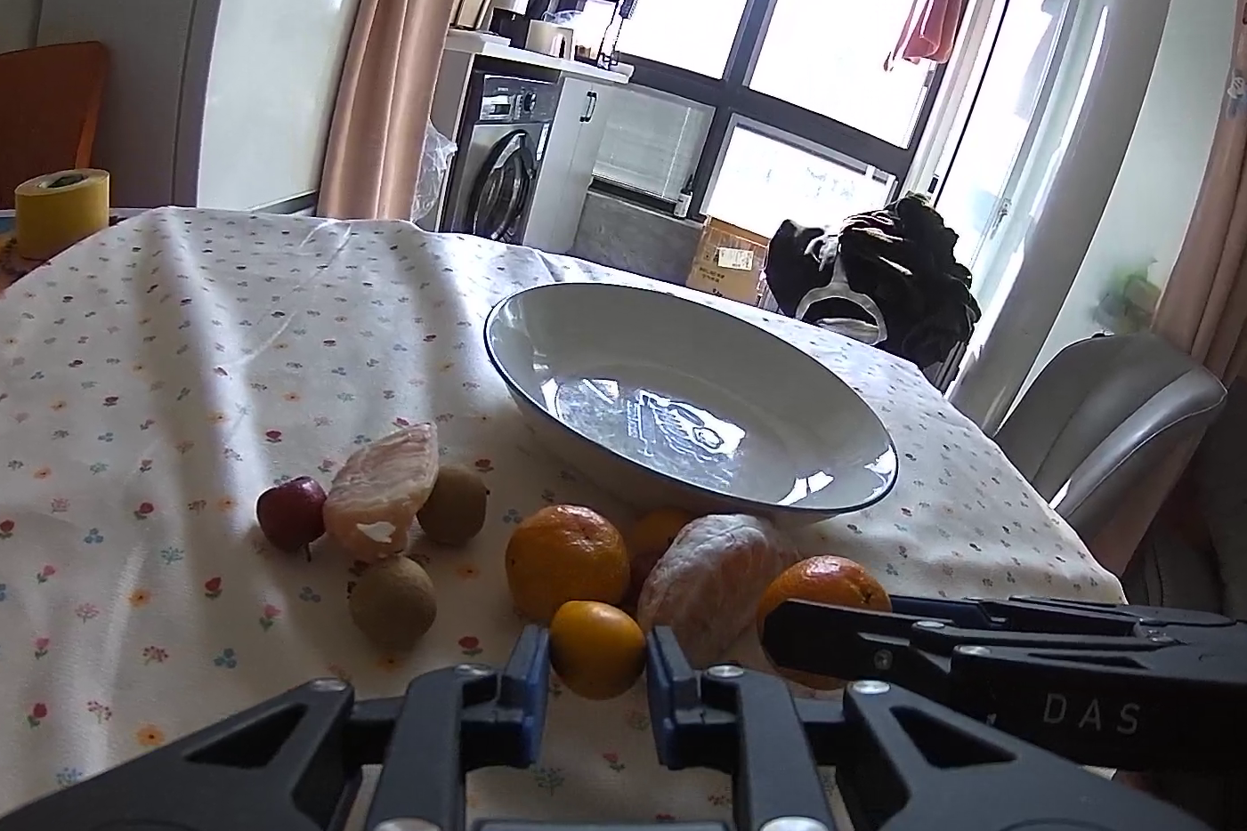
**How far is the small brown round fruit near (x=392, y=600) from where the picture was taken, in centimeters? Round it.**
17 cm.

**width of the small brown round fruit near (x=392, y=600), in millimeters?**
24 mm.

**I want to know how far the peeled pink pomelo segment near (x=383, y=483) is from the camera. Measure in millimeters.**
193 mm.

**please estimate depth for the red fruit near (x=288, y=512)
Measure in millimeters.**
187 mm.

